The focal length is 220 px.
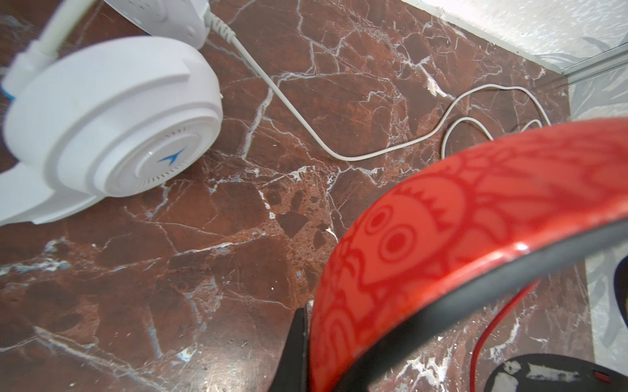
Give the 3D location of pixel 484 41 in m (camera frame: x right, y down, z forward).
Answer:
(0.284, -0.238, 0.364)

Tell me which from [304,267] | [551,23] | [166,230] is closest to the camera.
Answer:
[166,230]

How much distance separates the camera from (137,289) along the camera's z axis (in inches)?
6.39

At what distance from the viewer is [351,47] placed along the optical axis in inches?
10.02

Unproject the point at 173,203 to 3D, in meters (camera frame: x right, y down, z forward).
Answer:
(-0.111, 0.006, 0.175)

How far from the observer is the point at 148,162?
0.385 feet

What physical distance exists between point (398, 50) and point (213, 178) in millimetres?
270

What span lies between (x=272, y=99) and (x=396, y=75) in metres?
0.168

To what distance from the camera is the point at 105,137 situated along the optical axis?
0.090m

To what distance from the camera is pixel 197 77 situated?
11.2cm

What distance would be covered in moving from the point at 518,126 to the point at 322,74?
390 millimetres

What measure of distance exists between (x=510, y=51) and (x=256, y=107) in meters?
0.481

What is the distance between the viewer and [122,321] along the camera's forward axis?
0.517 feet

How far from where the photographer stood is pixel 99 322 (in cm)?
15.3

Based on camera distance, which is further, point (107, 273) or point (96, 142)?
point (107, 273)

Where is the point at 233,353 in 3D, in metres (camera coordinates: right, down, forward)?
(-0.067, 0.125, 0.185)

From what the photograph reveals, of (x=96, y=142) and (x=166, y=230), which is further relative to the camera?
(x=166, y=230)

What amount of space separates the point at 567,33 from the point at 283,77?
0.580 metres

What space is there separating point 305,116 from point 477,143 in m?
0.284

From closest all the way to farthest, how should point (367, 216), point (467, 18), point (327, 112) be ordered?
point (367, 216) < point (327, 112) < point (467, 18)

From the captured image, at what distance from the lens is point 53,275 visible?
145 mm

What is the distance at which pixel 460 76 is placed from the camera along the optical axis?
1.090 feet

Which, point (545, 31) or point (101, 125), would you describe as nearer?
point (101, 125)
